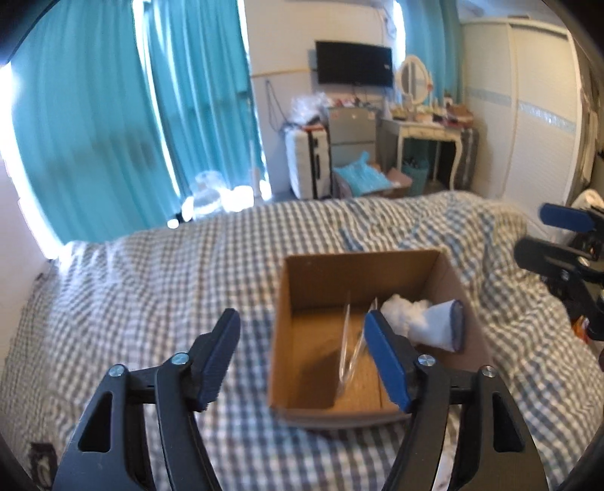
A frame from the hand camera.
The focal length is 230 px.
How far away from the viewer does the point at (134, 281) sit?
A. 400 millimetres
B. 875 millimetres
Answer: A
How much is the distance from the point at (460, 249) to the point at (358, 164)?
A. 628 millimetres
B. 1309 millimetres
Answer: B
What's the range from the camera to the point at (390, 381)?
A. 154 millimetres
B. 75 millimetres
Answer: B
